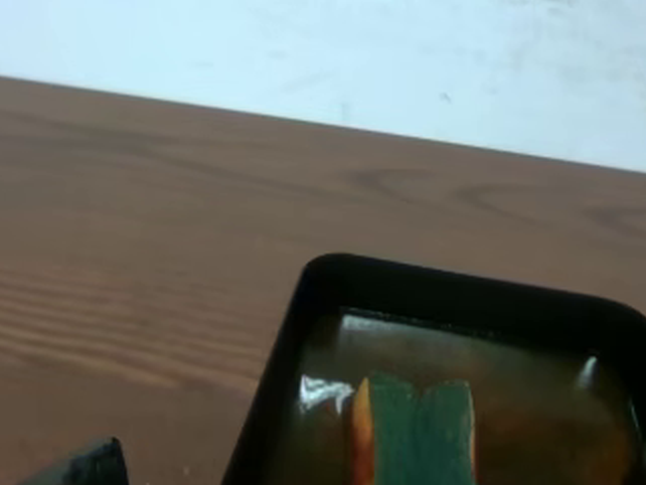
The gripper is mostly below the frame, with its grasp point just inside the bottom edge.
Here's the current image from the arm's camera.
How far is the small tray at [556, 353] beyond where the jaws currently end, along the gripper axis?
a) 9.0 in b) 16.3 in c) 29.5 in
a

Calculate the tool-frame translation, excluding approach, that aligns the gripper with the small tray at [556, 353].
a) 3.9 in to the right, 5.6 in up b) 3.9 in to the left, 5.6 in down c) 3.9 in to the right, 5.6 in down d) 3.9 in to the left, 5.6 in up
c

